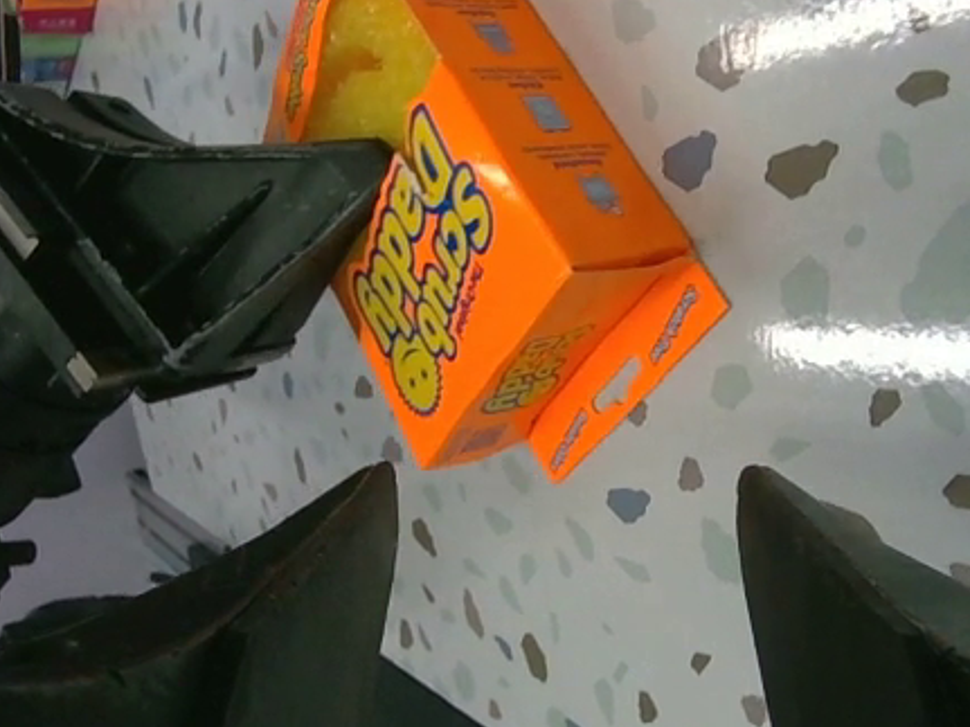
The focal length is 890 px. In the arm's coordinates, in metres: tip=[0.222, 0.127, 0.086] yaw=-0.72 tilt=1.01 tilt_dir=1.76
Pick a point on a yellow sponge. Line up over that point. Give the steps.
Yellow sponge: at (379, 57)
Going straight down, the gripper lands at: (838, 387)
Offset right in the image: about -0.119 m
Offset up in the image: about 0.069 m
Image right, in the arm's axes = (cos(yaw), sin(yaw)) = (cos(-0.72), sin(-0.72)) = (0.752, -0.659)
Image up, in the arm's axes = (-sin(yaw), cos(yaw)) = (0.659, 0.752)
Move = offset right * image right + offset up * image up = -0.119 * (0.752, -0.659) + 0.069 * (0.659, 0.752) = (-0.044, 0.130) m
New position = tip + move = (0.222, 0.127) + (-0.044, 0.130) = (0.178, 0.257) m
Distance to move = sqrt((-0.044)^2 + 0.130^2) = 0.137 m
Already lined up (within 0.02 m)? 0.137 >= 0.02, so no
